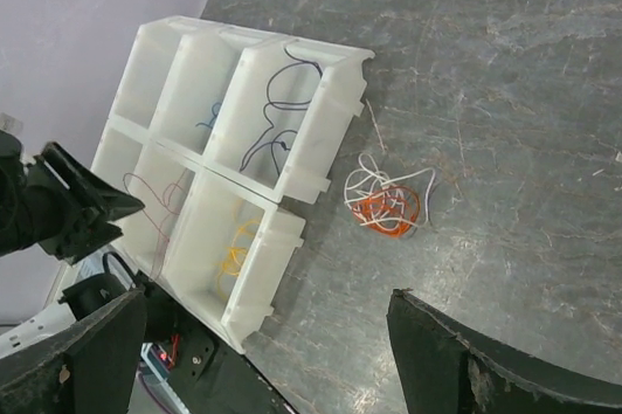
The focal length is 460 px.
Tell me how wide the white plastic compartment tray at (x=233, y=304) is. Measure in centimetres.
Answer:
13.5 centimetres
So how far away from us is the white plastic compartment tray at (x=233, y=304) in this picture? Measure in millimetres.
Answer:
484 millimetres
